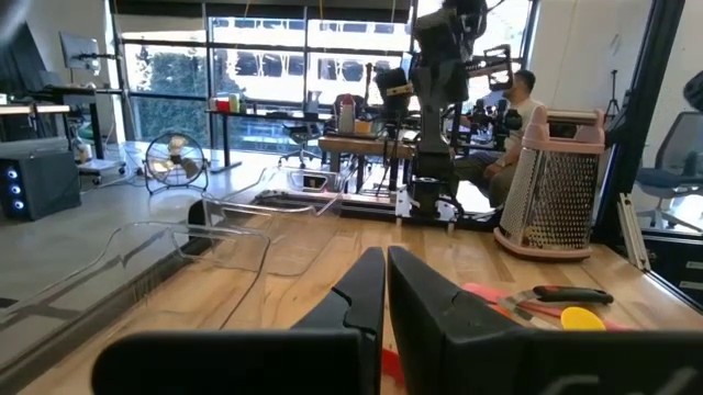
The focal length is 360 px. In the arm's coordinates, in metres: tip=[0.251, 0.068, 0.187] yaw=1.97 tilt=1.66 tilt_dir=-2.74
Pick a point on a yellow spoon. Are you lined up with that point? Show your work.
Yellow spoon: pixel (579, 319)
Going straight down, the gripper lands: below the picture
Error right in the picture: about 0.252 m
Error up in the picture: about 0.248 m
Picture right, in the arm's axes = (cos(yaw), sin(yaw)) = (cos(1.97), sin(1.97)) = (-0.389, 0.921)
Picture up, in the arm's axes = (-sin(yaw), cos(yaw)) = (-0.921, -0.389)
Move = error right * picture right + error up * picture up = 0.252 * (-0.389, 0.921) + 0.248 * (-0.921, -0.389) = (-0.326, 0.136) m
New position = tip + move = (0.251, 0.068) + (-0.326, 0.136) = (-0.075, 0.204) m
Length of the move = sqrt((-0.326)^2 + 0.136^2) = 0.353 m
Lined up (within 0.02 m)? 0.353 >= 0.02, so no
